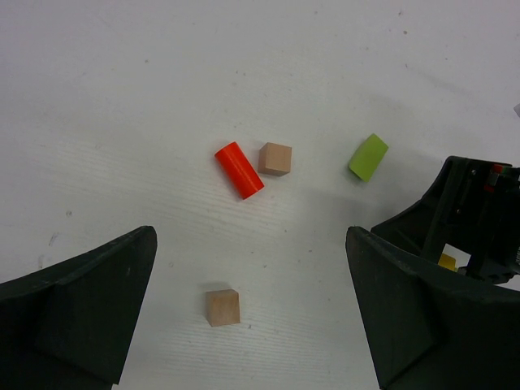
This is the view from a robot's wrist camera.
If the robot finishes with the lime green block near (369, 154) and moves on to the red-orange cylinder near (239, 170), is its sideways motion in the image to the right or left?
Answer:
Left.
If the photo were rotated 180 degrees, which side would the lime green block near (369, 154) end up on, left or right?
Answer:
Left.
